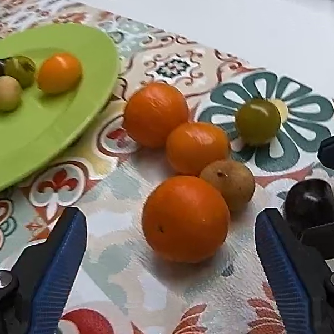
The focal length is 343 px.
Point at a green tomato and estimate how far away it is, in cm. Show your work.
Pixel: (258, 122)
Opposite edges: (247, 102), (270, 140)
Size in pixels = sqrt((270 - 247)^2 + (140 - 102)^2) = 44 px
Real size: about 2.6 cm
Depth = focal length * real size / size in pixels = 343 * 2.6 / 44 = 20.3 cm
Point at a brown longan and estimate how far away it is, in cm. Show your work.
Pixel: (228, 187)
Opposite edges: (213, 162), (249, 201)
Size in pixels = sqrt((249 - 213)^2 + (201 - 162)^2) = 53 px
Real size: about 2.7 cm
Depth = focal length * real size / size in pixels = 343 * 2.7 / 53 = 17.5 cm
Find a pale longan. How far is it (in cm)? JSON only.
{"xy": [6, 92], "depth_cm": 25.3}
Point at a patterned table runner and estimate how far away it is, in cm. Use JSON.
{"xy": [152, 299], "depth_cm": 14.7}
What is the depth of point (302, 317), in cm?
7.0
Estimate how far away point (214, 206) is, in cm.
14.5
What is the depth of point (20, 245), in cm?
17.8
